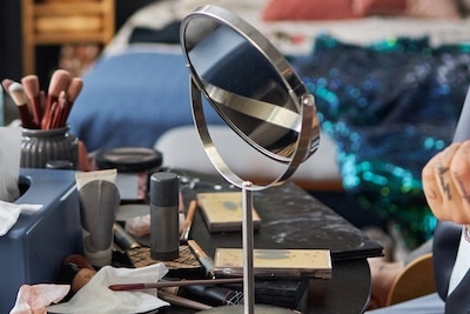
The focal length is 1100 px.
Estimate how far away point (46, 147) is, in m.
1.625
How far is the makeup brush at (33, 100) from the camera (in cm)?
165.1
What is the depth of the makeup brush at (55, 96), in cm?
164.5
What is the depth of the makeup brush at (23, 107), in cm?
164.9
